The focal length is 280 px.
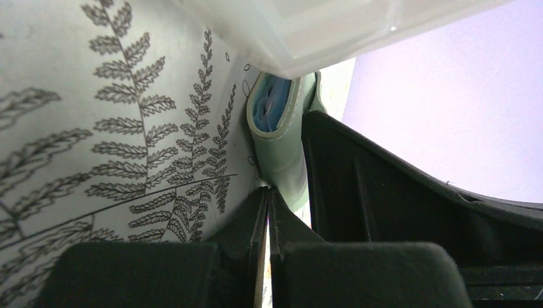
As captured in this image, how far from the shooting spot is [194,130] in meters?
0.08

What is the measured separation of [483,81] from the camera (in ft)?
2.10

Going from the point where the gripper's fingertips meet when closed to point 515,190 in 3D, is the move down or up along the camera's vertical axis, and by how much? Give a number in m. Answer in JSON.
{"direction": "down", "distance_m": 0.059}

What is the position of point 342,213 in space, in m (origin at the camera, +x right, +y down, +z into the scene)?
(0.031, 0.025, 0.124)

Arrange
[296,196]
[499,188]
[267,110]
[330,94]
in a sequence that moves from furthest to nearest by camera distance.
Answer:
[499,188] → [330,94] → [296,196] → [267,110]

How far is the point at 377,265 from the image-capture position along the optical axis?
3.2 cm

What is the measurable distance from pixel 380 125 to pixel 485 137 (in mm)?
235

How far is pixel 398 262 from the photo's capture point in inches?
1.28

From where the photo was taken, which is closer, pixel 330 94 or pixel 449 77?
pixel 330 94

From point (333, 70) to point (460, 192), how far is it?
0.23 meters

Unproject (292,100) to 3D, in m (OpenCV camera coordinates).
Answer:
(0.009, -0.025, 0.122)

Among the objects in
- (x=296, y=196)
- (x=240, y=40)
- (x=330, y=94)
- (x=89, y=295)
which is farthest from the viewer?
(x=330, y=94)

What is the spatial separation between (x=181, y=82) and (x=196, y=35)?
0.01 m

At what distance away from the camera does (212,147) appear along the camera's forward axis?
0.09 meters

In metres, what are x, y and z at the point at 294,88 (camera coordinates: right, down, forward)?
(0.010, -0.030, 0.124)

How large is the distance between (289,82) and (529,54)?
2.540 feet

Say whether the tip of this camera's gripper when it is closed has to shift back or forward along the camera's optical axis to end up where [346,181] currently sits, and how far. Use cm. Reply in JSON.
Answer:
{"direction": "back", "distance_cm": 2.5}

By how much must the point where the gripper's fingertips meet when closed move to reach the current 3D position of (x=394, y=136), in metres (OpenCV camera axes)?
(0.311, -0.071, 0.550)

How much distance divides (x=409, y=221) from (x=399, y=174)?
0.02m

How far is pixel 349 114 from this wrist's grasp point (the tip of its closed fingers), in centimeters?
62.6

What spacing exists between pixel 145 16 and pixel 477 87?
2.599 feet

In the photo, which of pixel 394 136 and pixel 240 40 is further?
pixel 394 136

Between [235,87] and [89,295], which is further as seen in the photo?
[235,87]

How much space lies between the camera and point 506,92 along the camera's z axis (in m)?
0.63

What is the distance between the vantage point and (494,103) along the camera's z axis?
0.63 meters

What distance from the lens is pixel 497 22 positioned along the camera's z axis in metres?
0.63

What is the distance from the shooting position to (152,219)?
6.8 cm
